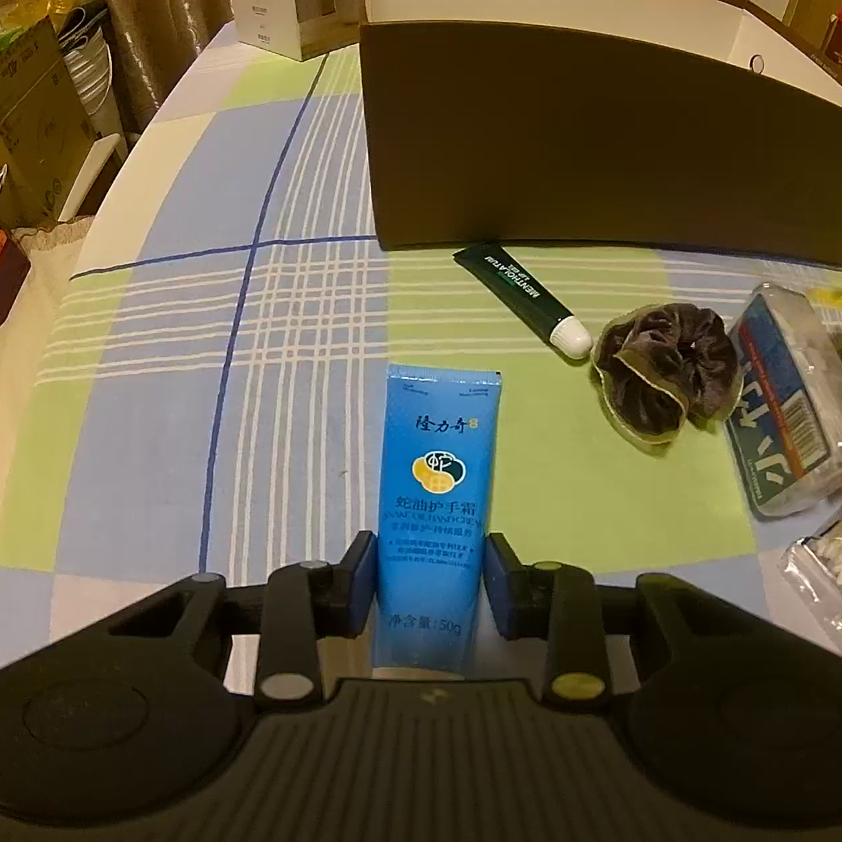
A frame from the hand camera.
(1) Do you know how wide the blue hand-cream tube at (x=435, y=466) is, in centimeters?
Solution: roughly 2.9 centimeters
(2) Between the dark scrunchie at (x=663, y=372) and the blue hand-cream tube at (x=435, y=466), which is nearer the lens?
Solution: It's the blue hand-cream tube.
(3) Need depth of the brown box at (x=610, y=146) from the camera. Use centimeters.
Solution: 18.5 centimeters, roughly.
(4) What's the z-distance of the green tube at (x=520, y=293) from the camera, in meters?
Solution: The green tube at (x=520, y=293) sits about 0.216 meters away.
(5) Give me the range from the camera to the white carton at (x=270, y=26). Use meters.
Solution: 0.332 meters.
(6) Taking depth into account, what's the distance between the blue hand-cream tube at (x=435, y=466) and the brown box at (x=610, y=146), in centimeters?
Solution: Just about 16.4 centimeters.
